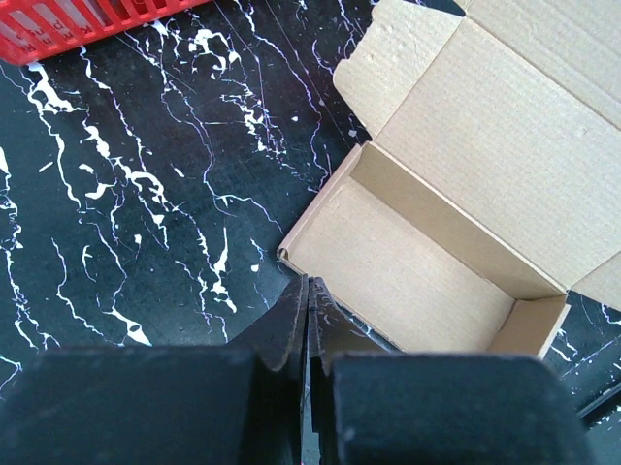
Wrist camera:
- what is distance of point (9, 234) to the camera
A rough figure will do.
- About 27 centimeters
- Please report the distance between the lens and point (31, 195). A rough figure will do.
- About 28 centimeters
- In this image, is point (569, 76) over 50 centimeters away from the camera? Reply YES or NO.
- NO
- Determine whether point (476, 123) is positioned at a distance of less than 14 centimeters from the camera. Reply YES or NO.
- NO
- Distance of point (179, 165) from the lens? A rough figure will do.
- About 29 centimeters
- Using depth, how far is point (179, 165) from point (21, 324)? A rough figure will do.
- About 16 centimeters
